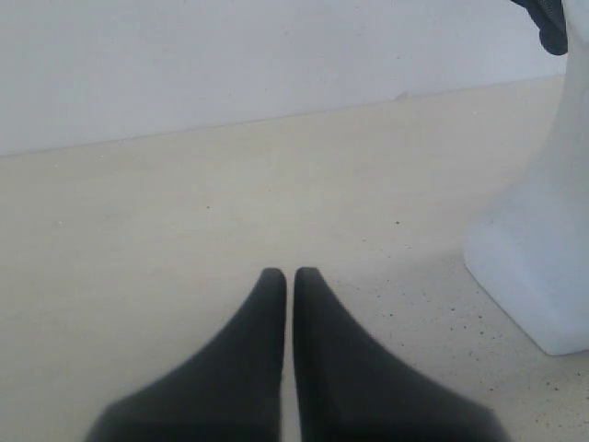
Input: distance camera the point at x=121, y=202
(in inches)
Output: The camera is 20.6 inches from the point at x=121, y=202.
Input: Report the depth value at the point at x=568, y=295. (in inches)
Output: About 11.7 inches.
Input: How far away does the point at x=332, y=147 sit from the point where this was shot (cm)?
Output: I'd say 60.6 centimeters.
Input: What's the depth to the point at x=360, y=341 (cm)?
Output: 7.6 centimeters, roughly.
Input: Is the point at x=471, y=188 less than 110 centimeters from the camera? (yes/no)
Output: Yes
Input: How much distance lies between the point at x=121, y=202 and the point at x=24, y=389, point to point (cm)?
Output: Around 24.0 centimeters, point to point.
